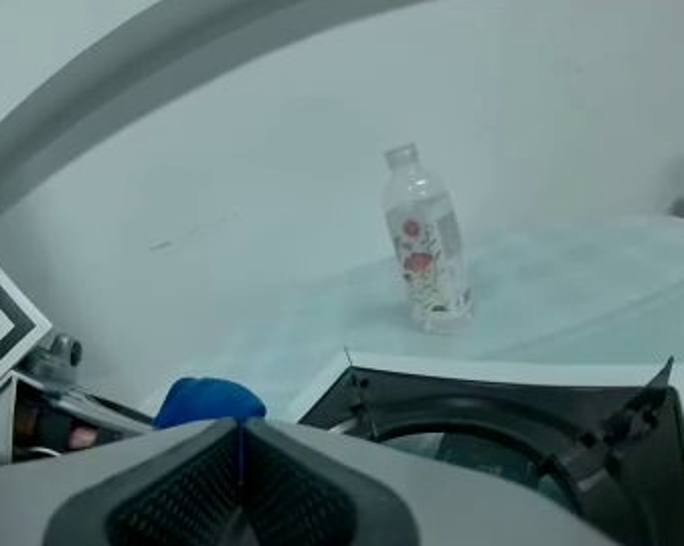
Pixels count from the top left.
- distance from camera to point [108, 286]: 70.2 cm
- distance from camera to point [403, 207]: 35.9 cm
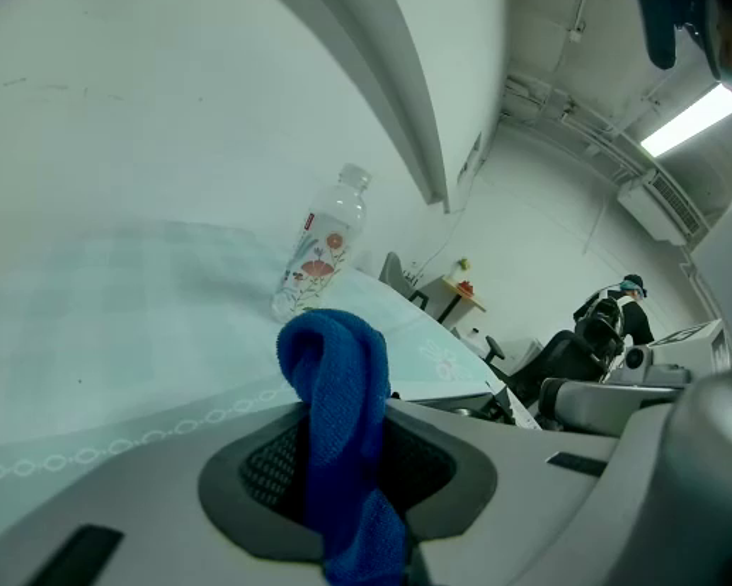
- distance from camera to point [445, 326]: 285.0 cm
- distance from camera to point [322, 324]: 9.8 cm
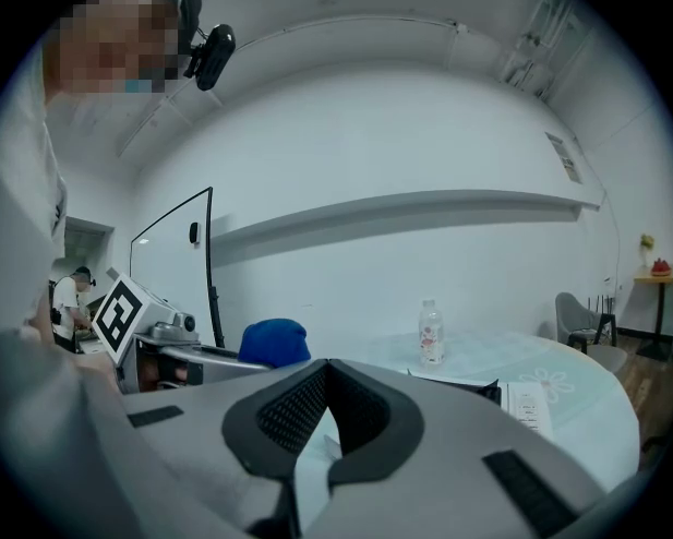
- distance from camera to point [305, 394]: 7.2 cm
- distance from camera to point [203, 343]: 65.0 cm
